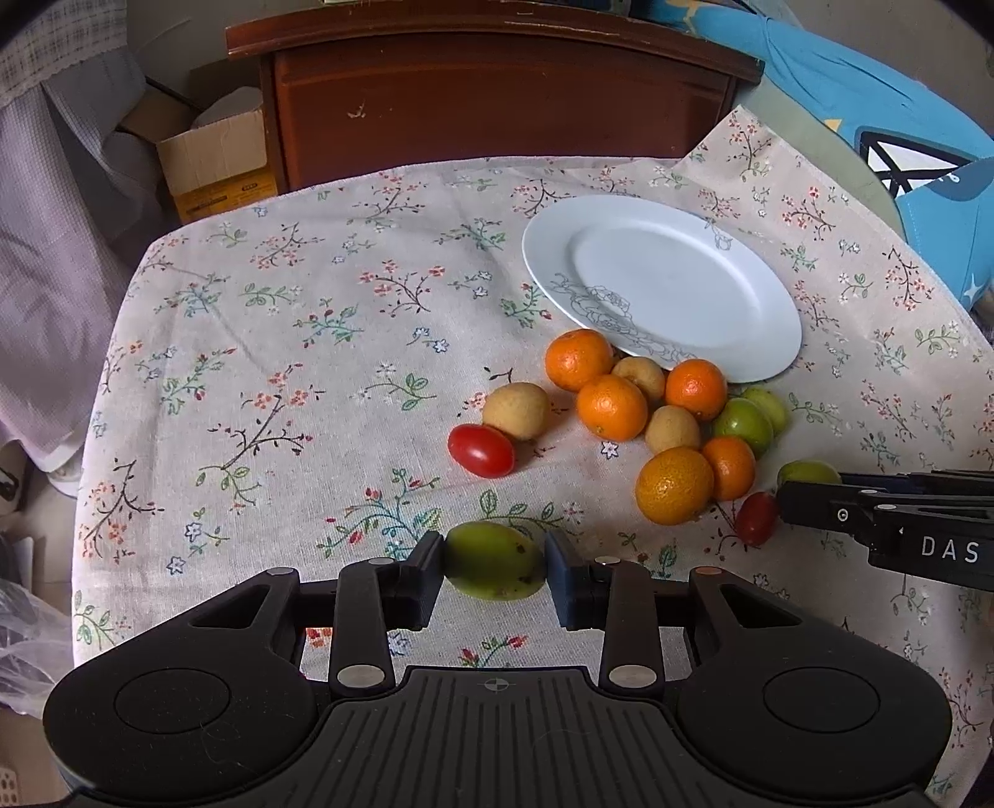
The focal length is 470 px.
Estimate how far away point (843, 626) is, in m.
0.17
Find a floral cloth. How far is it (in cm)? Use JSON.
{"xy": [302, 346], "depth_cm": 24.1}
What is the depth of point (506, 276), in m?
0.29
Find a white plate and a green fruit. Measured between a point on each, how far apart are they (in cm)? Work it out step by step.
White plate: pixel (647, 273), depth ≈ 30.2 cm
Green fruit: pixel (491, 562), depth ≈ 14.4 cm
Gap in the image plane ≈ 18.5 cm
Depth gap = 30.2 - 14.4 = 15.8 cm
Total distance = √(gap in the image plane² + depth gap²) = √(18.5² + 15.8²) = 24.3 cm
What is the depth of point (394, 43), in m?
0.25
